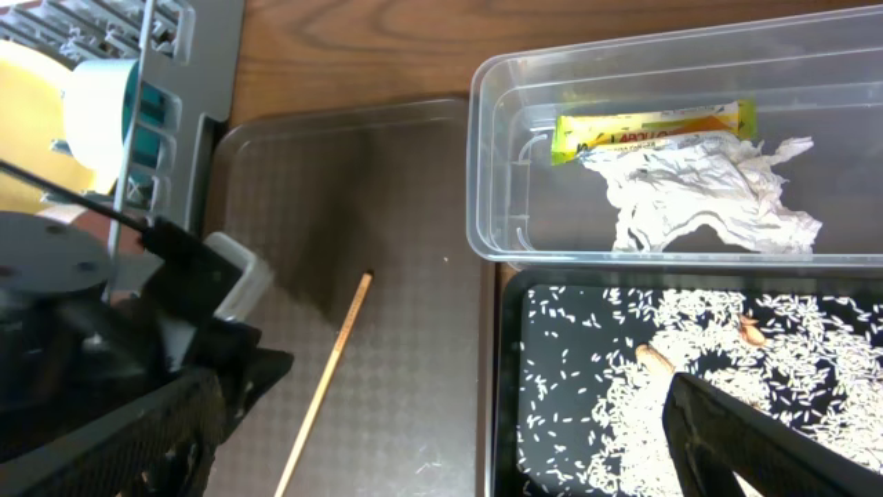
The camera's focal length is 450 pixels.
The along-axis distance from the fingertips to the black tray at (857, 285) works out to 0.18 m.
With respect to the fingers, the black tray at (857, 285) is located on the right.
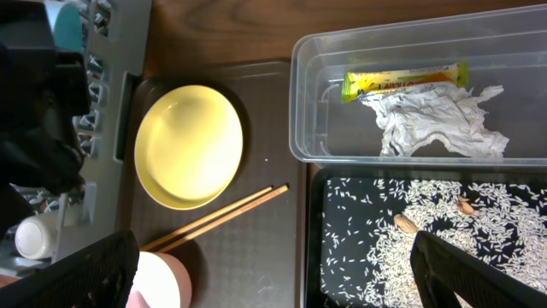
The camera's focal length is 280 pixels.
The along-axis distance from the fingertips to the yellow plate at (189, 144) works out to 0.32 m.
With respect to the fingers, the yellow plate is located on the left.
